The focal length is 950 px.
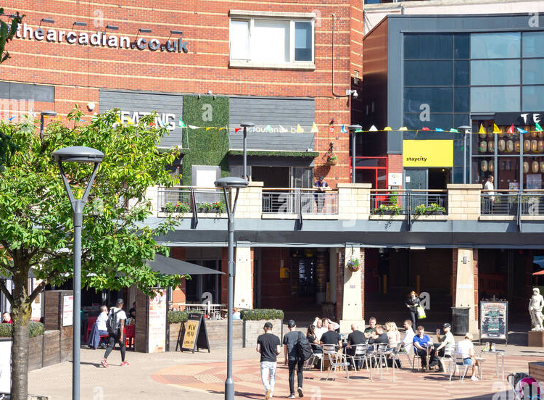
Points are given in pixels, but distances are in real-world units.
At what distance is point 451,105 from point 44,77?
17.6m

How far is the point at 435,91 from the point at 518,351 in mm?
15619

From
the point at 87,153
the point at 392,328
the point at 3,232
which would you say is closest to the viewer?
the point at 87,153

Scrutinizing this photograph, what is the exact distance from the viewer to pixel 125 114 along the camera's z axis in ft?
125

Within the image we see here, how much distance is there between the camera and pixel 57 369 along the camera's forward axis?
26.0 meters

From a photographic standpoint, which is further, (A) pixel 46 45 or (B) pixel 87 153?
(A) pixel 46 45

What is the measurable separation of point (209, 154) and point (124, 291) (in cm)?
714

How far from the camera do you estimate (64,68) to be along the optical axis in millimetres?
40418

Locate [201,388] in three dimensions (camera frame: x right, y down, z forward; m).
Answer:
(-1.69, 4.51, 22.60)

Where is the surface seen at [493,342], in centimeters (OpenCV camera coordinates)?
(758, 487, 3206)

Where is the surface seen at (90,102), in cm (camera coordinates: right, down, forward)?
(-762, -408, 4056)

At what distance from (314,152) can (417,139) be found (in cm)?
480

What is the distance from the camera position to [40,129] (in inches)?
682

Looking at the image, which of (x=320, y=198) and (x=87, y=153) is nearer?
(x=87, y=153)

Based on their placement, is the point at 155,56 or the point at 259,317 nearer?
the point at 259,317

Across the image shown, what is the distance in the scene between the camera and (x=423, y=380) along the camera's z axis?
78.3ft

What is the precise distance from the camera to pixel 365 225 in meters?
35.9

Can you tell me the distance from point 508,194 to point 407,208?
3853 millimetres

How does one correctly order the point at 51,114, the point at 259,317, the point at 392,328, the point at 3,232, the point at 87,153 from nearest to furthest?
the point at 87,153, the point at 3,232, the point at 392,328, the point at 259,317, the point at 51,114

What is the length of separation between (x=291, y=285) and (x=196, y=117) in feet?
31.9

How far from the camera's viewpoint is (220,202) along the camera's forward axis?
3644 centimetres

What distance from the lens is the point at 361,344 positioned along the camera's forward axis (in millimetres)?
24852

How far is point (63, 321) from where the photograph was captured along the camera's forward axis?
2826 cm
